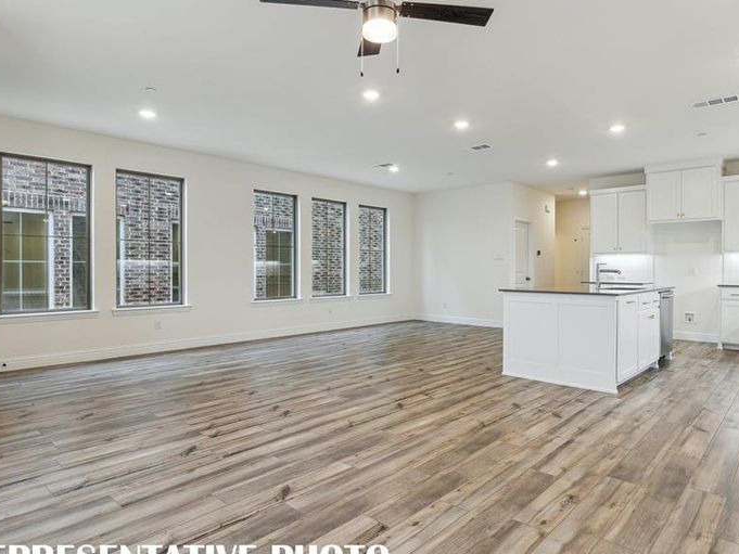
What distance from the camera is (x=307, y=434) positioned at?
3.27m

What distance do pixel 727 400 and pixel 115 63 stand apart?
6040 mm

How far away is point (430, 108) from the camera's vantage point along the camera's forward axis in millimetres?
4807

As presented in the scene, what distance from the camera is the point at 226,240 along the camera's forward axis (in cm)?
730

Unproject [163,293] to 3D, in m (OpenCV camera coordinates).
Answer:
(-2.93, 0.23, 6.81)

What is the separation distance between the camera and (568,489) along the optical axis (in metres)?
2.33

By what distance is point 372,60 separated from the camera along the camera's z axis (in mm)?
3700

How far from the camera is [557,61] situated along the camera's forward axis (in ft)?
11.7

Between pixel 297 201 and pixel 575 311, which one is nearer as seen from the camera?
pixel 575 311

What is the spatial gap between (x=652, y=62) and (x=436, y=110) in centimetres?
207

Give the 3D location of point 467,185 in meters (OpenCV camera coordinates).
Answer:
(2.03, -1.88, 9.16)

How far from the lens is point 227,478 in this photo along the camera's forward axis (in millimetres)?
2633

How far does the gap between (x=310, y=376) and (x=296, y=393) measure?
25.4 inches

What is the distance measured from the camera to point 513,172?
782 centimetres

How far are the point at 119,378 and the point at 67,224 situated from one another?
226cm

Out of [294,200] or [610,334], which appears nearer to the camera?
[610,334]

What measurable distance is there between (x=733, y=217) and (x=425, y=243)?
5.65m

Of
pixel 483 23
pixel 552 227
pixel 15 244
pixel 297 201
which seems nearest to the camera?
pixel 483 23

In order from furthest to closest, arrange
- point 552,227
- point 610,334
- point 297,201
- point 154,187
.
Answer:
1. point 552,227
2. point 297,201
3. point 154,187
4. point 610,334

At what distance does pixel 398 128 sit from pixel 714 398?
14.3 feet

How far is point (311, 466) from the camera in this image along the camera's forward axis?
2.74 meters

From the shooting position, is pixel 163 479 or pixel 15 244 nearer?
pixel 163 479

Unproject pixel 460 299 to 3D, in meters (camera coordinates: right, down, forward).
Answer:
(1.96, 0.48, 9.48)
